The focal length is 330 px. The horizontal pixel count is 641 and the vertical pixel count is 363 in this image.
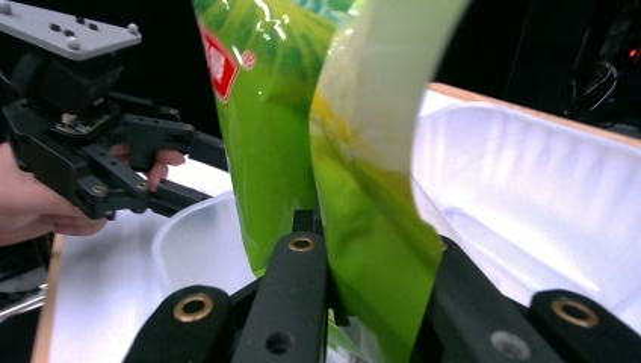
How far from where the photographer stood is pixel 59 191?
191 mm

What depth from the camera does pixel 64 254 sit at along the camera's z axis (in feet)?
0.973

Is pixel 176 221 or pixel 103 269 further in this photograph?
pixel 103 269

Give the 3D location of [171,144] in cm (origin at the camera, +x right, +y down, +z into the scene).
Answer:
(-11.7, -2.9, 25.8)

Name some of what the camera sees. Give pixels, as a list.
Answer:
- bag (318, 136)
- clear plastic container (529, 197)

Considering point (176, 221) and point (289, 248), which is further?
point (176, 221)

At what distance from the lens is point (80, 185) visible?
0.182 meters

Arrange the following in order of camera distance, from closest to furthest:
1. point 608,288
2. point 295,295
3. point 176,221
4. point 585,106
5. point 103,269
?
point 295,295 < point 176,221 < point 608,288 < point 103,269 < point 585,106

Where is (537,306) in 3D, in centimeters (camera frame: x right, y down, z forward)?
(4.1, 2.3, 6.1)

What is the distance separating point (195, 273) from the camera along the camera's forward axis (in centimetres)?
17.2

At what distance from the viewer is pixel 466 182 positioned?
10.53 inches

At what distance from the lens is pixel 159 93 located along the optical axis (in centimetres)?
86.3

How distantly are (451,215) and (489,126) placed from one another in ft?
0.266

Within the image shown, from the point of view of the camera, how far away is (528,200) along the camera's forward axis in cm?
23.2

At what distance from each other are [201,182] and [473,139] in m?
0.274

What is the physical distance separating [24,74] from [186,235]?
12.8cm

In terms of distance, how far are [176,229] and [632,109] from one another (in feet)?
7.074

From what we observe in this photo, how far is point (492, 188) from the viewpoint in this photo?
25.4 cm
